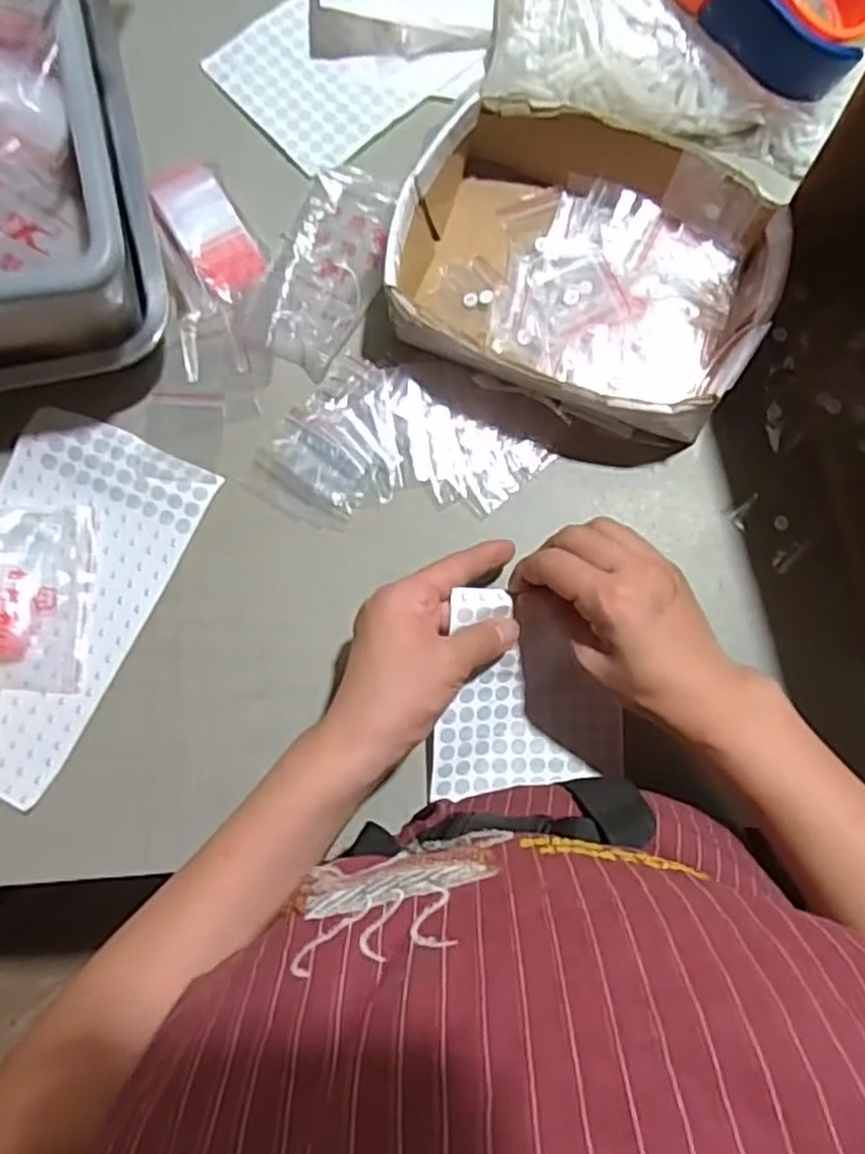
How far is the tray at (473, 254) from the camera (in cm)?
49.1
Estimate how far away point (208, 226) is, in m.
0.494
